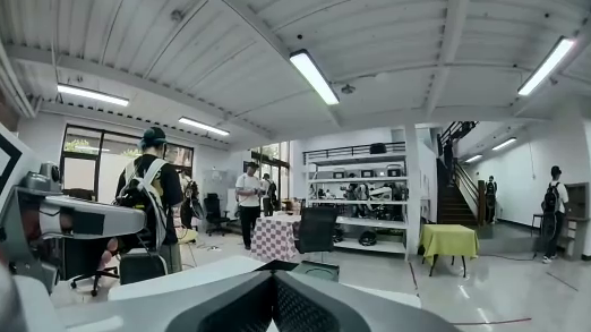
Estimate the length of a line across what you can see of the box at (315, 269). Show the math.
Real span ≈ 14.7 cm
Edges: (295, 266), (339, 274)
Apparent span = √((339 − 295)² + (274 − 266)²) = 45 px
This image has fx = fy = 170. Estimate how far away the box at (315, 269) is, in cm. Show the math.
Distance = focal length × real span / apparent span = 170 × 14.7 / 45 = 55.5 cm
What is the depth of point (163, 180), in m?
1.077
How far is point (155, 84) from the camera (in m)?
2.223
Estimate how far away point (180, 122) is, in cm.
396.0
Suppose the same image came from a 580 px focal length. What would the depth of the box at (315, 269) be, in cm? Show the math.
Distance = focal length × real span / apparent span = 580 × 14.7 / 45 = 189.5 cm
